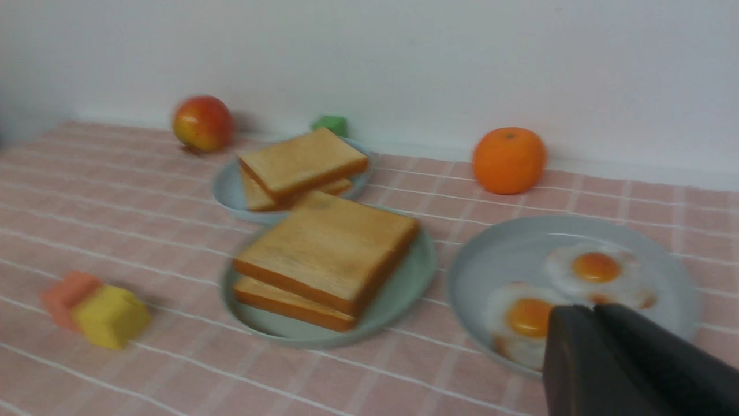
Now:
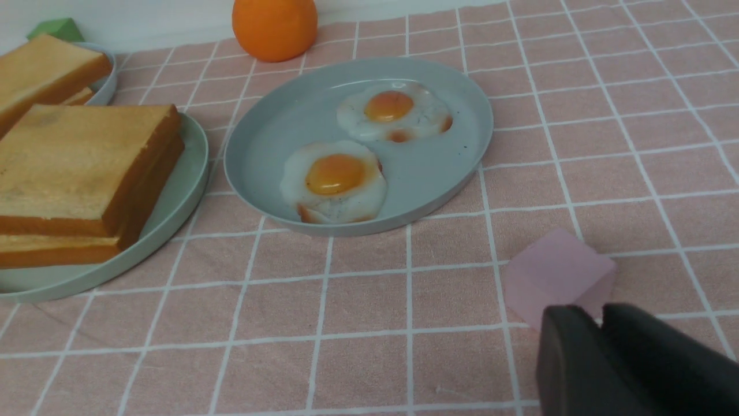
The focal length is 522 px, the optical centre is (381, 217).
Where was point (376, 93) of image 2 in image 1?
[587, 251]
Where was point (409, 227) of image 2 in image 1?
hidden
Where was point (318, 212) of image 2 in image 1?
[511, 349]
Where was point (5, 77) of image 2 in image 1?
[292, 156]
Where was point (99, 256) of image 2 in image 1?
[332, 325]
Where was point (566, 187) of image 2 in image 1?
out of view
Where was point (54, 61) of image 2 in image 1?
[329, 153]
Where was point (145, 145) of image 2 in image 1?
[392, 249]
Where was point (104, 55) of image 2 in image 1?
[367, 158]
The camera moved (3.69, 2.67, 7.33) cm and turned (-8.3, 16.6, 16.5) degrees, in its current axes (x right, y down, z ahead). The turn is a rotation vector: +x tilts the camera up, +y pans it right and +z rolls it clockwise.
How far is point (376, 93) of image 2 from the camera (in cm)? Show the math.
Same point in image 1: (587, 251)
Lens distortion: small
Corrected for the turn = (587, 251) rotated by (8.3, -16.6, -16.5) degrees = (419, 140)
Parallax in y = 140 - 93 = 47 px
Pixels from centre = 140 - 217 = -77 px
Depth = (focal length * move down - pixels from centre * move ahead) / parallax = (522 * 2.67 - (-77) * 7.33) / 47 = (1393.74 - (-564.41)) / 47 = 1958.15 / 47 = 41.7 cm
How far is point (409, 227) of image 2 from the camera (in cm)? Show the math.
Same point in image 1: hidden, so can't triangulate
Depth ~ 31.4 cm
